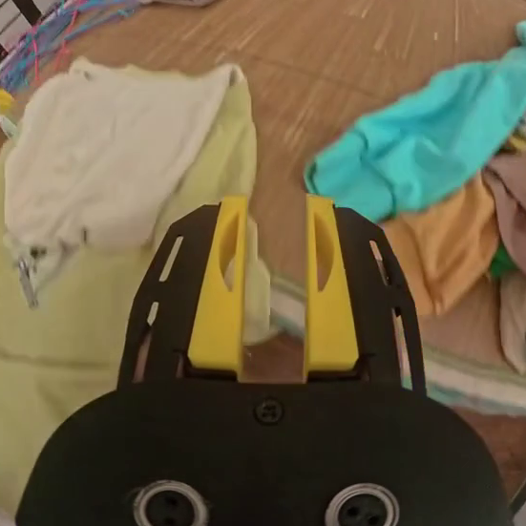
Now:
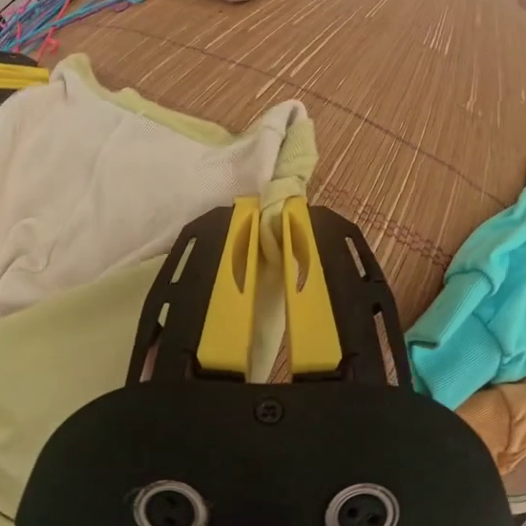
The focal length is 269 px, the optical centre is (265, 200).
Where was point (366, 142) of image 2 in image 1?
[286, 80]
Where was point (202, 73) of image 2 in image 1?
[180, 56]
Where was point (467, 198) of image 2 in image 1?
[364, 104]
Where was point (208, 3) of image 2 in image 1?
[182, 9]
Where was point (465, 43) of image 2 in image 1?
[383, 6]
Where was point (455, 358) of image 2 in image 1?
[350, 192]
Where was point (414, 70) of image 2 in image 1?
[330, 31]
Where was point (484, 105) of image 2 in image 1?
[390, 46]
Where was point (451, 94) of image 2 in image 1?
[359, 43]
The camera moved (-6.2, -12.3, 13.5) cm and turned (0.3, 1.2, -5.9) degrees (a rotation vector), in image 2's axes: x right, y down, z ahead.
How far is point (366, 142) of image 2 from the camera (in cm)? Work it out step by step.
Same point in image 1: (286, 80)
Lens distortion: too large to triangulate
Depth by eye ≈ 26.8 cm
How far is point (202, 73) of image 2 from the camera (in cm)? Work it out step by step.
Same point in image 1: (180, 56)
Lens distortion: too large to triangulate
Depth by eye ≈ 31.6 cm
